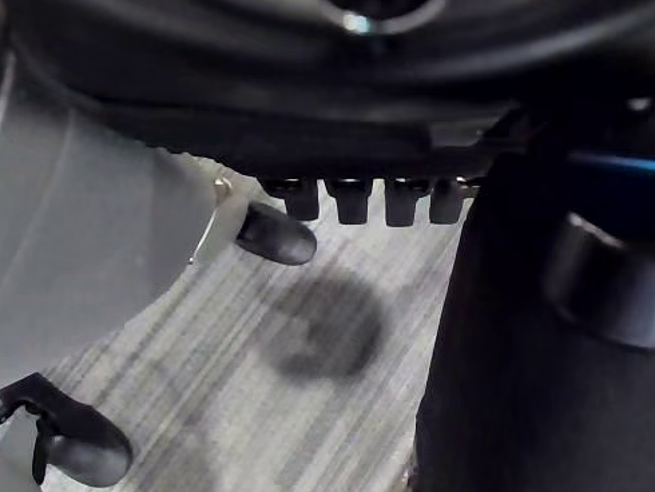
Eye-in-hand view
Give me the range from the camera to the spot at (x=205, y=417). Use m. Return JSON.
Answer:
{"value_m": 0.579}
How far from the camera would you say the spot at (x=285, y=488) is? Use m. Return JSON.
Answer:
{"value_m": 0.611}
Please tell me whether the spot at (x=234, y=98) or the spot at (x=201, y=383) is farther from the camera. Return JSON.
Answer:
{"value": "spot at (x=201, y=383)"}
I'd like the distance from the camera to the spot at (x=277, y=278). Use m. Return JSON.
Answer:
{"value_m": 0.581}
